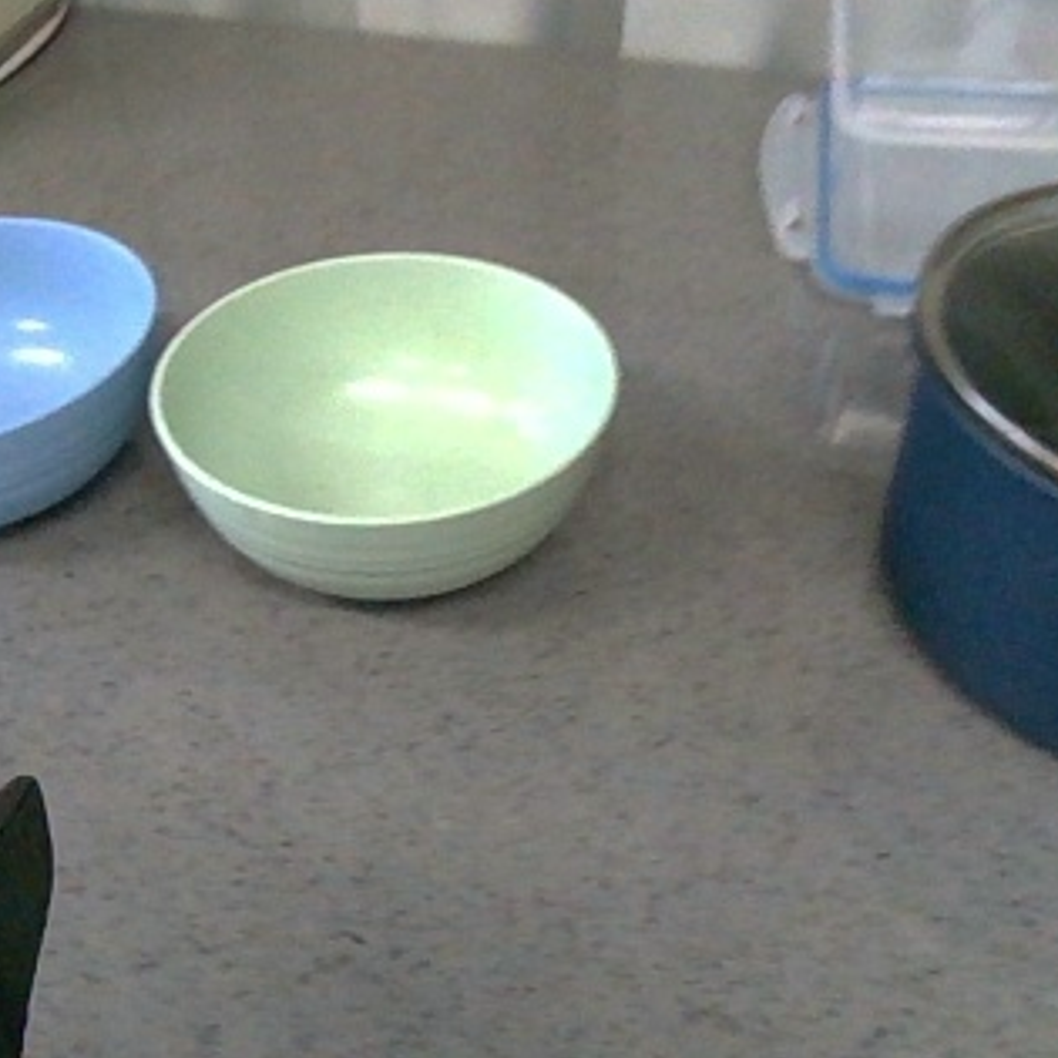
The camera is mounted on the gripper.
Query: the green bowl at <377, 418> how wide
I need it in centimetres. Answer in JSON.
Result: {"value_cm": 12.5}
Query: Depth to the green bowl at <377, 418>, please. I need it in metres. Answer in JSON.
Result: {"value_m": 0.435}
